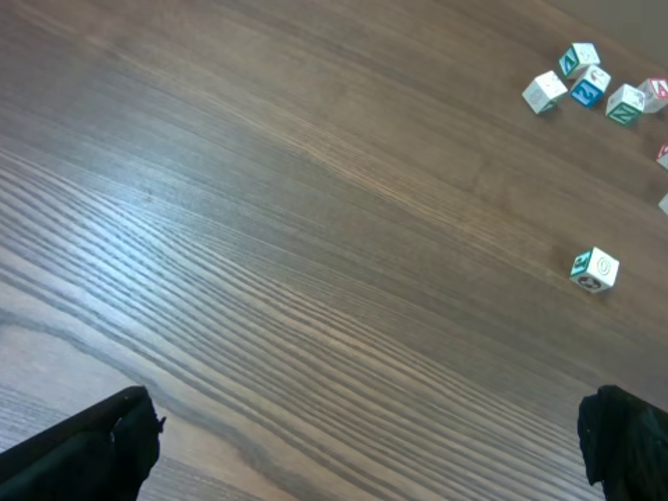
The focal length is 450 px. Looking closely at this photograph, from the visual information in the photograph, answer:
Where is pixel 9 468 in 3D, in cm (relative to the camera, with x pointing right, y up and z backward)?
(-4.4, -3.0, -6.6)

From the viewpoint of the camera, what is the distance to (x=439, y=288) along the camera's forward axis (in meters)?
0.408

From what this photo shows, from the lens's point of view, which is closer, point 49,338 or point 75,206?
point 49,338

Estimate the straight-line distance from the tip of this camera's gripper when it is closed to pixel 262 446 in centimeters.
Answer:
27.9

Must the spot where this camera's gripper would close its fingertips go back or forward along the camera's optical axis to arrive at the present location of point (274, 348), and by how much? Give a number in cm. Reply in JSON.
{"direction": "forward", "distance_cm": 27.3}

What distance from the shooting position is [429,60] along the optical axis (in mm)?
502

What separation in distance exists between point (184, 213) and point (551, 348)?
352 mm

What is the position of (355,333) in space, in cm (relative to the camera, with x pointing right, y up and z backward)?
(1.9, -7.0, -38.2)

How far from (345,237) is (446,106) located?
0.644 feet

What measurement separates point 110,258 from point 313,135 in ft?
0.682

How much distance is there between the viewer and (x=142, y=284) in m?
0.370

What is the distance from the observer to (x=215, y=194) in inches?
15.98

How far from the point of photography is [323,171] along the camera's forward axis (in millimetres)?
430

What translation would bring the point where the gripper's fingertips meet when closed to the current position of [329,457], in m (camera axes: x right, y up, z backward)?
(-0.011, -0.124, -0.251)

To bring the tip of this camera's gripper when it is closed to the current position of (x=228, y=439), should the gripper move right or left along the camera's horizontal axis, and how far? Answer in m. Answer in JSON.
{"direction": "left", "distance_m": 0.085}

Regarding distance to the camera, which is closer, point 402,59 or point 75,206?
point 75,206

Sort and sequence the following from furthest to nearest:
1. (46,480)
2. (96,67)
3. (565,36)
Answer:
(565,36)
(96,67)
(46,480)

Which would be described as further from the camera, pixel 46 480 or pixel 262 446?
pixel 262 446

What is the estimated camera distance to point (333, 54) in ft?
1.581

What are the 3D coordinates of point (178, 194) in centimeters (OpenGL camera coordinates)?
(-13.2, 4.8, -40.1)

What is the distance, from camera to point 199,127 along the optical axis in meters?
0.426

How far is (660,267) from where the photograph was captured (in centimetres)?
45.7

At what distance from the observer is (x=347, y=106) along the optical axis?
461 mm

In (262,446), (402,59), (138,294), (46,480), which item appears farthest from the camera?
(402,59)

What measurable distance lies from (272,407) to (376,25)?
1.366 ft

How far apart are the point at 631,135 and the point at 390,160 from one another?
318mm

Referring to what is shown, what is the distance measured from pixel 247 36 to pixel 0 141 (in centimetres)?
23.8
